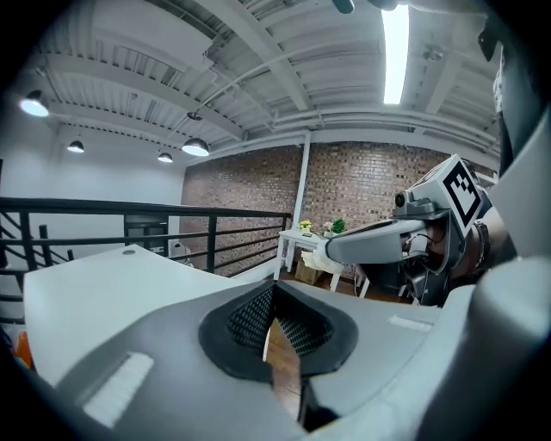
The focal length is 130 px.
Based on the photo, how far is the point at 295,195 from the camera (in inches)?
97.89

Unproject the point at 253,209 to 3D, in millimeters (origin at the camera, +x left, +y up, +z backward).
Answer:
(514, 209, -3042)

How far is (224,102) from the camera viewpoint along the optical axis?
211.6 centimetres

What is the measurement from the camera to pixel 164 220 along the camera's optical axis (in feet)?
13.797

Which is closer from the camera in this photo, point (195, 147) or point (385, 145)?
point (385, 145)

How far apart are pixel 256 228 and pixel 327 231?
0.948m

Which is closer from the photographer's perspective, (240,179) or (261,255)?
(261,255)

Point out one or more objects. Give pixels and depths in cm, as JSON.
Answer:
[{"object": "tissue", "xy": [321, 256], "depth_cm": 13.8}]

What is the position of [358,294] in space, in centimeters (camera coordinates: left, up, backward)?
(-123.0, -112.1, -159.1)

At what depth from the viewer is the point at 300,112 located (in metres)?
1.961

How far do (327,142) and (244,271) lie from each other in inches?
101.82

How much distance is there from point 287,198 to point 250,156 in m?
1.584

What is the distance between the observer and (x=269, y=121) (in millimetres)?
2475

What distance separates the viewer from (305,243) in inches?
58.23

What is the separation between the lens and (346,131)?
193.1 centimetres

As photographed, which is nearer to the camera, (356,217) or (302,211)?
(356,217)

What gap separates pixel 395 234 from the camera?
87mm

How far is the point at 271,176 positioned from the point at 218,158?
2413mm
